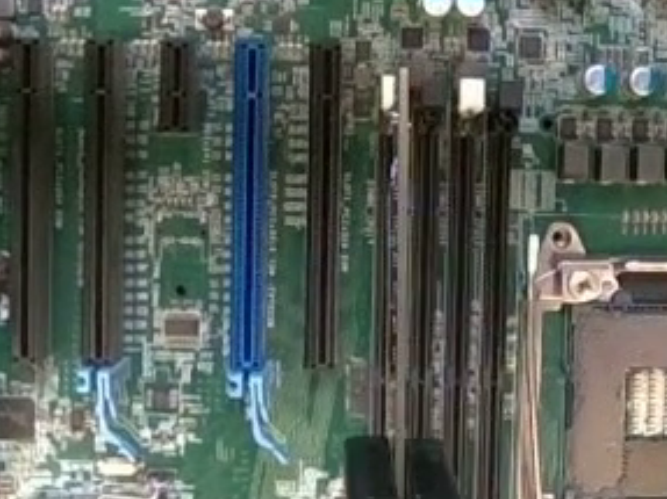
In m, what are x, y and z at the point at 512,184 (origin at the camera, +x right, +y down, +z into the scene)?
(0.050, -0.019, 0.259)

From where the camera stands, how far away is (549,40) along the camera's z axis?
255mm

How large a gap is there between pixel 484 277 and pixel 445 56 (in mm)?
63

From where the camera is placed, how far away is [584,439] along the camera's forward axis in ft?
0.868

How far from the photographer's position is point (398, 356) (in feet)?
0.839

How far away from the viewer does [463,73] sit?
25.3cm

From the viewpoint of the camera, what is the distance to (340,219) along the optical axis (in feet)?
0.846

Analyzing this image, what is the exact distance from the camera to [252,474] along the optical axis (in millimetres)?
266

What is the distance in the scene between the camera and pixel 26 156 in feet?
0.814

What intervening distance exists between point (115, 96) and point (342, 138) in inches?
2.50

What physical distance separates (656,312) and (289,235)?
106 mm

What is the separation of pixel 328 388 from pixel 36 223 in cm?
9.4

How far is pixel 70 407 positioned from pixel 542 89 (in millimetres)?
162

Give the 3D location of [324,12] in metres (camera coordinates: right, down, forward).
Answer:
(-0.003, -0.067, 0.253)

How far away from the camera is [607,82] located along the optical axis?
0.817 ft

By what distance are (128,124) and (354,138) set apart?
0.064 metres

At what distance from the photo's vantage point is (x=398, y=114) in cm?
24.2

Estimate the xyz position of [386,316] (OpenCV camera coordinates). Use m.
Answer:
(0.015, 0.019, 0.261)
